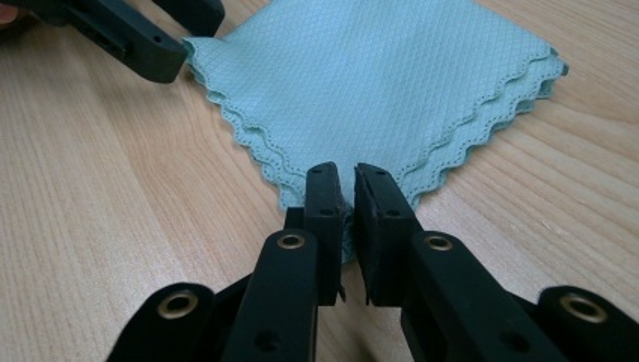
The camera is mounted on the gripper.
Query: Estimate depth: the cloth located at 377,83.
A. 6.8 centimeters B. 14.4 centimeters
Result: B.
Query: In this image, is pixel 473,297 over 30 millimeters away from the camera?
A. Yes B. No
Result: A.
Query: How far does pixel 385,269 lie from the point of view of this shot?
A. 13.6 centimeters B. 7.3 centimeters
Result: B.
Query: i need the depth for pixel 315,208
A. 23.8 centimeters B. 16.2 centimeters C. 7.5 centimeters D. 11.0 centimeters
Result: C.
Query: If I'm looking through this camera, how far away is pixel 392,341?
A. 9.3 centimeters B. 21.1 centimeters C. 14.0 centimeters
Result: A.
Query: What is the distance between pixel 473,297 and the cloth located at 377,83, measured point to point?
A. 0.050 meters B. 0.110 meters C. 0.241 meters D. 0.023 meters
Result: B.
